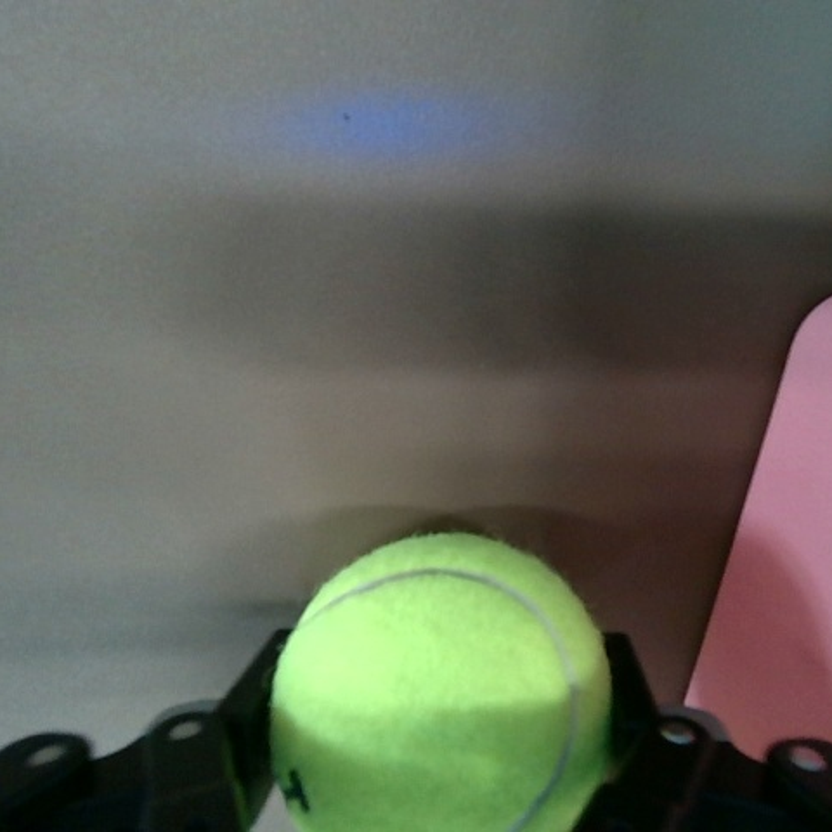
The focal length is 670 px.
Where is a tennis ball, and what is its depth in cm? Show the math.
Pixel: (444, 676)
Edges: (274, 682), (609, 682)
Apparent size = 609 − 274 = 335 px
Real size ≈ 6.1 cm
Depth = focal length × real size ÷ apparent size = 670 × 6.1 ÷ 335 = 12.2 cm
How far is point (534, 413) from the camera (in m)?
0.14
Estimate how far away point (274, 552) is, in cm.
14.6
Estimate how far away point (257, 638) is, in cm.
15.6
